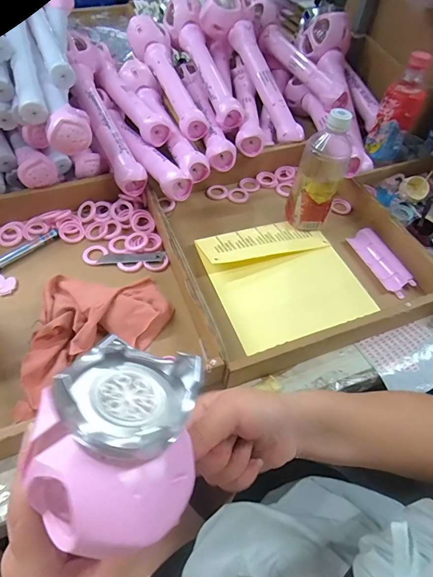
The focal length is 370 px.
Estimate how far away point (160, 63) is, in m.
0.647
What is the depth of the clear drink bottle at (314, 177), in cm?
55.7
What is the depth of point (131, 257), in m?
0.554
